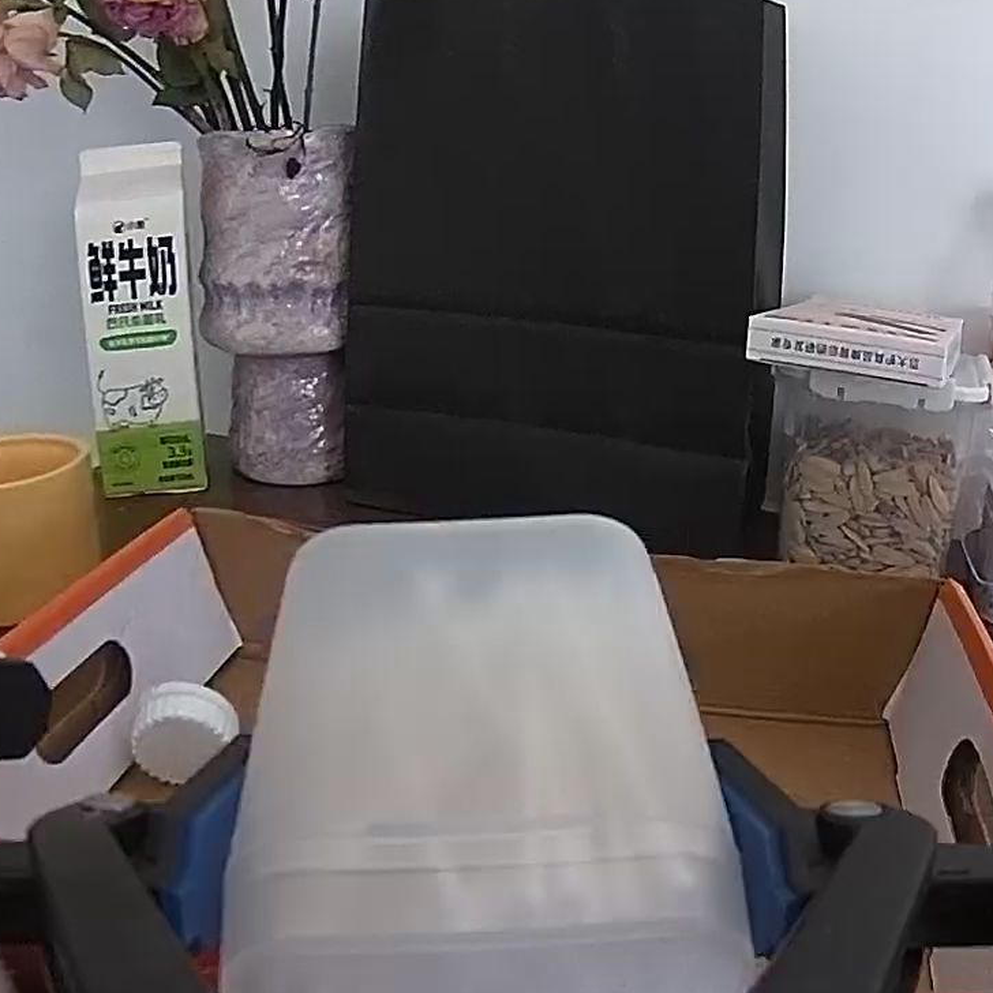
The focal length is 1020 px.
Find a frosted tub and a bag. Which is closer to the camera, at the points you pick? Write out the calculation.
Frosted tub: pixel (483, 735), depth ≈ 11.8 cm
Bag: pixel (565, 244), depth ≈ 55.2 cm
Comparison: 11.8 < 55.2
Closer: frosted tub
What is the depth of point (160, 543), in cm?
40.9
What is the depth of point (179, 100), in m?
0.606
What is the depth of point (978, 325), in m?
0.570
